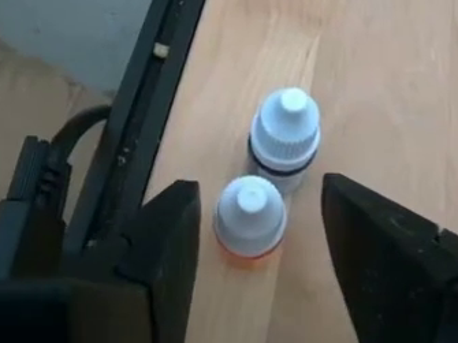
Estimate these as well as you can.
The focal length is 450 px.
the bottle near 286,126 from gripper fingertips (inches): 0.7
